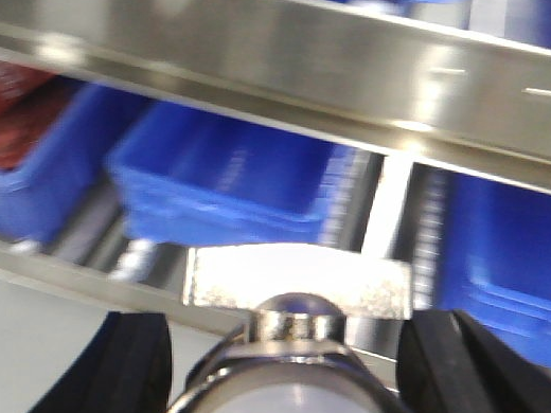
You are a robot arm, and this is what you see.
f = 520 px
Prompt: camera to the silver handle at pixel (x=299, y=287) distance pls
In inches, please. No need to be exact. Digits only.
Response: 4

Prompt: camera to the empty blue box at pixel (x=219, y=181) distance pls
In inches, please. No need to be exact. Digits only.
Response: 35

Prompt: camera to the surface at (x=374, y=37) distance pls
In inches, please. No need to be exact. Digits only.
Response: 12

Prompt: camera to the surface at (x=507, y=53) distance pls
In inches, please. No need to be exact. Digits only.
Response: 13

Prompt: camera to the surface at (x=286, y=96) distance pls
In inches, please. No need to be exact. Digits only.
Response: 15

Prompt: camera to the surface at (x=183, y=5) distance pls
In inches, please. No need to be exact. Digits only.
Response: 13

